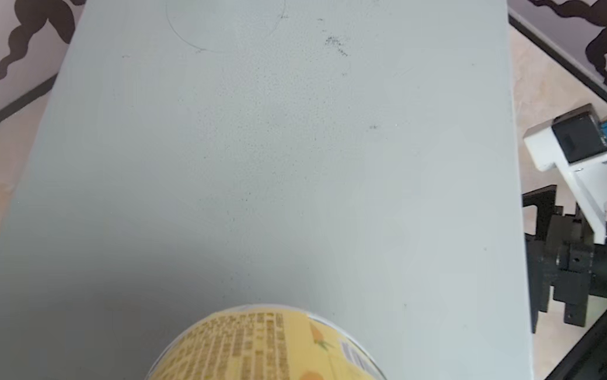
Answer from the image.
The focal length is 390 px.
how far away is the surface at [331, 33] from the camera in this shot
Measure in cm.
19.3 centimetres
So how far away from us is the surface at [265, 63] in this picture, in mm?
185 millimetres
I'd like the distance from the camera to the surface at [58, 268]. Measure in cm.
14.3 centimetres
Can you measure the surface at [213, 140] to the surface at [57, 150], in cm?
6.9 centimetres
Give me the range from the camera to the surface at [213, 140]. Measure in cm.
16.8 centimetres
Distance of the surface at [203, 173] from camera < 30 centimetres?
Yep
